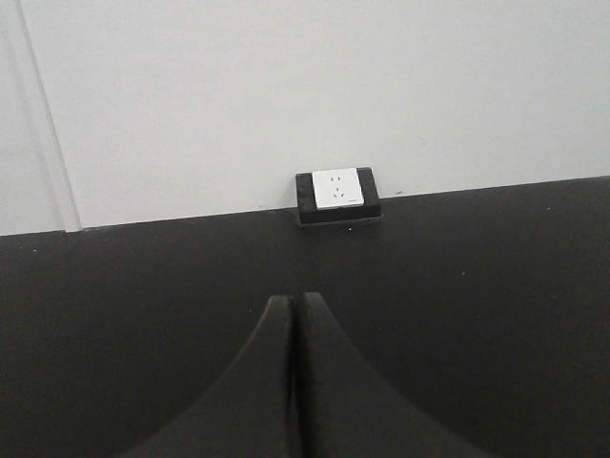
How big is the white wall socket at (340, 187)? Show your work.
Actual span ≈ 8.6 cm
Edge pixels: (313, 190), (360, 185)
Span in the image = √((360 − 313)² + (190 − 185)²) = 47 px
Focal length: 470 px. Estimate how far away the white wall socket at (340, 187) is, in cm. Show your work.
Depth = focal length × actual span ÷ span in the image = 470 × 8.6 ÷ 47 = 86.0 cm
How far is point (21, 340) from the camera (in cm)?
58.3
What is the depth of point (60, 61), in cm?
80.0
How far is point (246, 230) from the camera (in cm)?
83.8
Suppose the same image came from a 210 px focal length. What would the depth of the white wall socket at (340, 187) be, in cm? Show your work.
Depth = focal length × actual span ÷ span in the image = 210 × 8.6 ÷ 47 = 38.4 cm
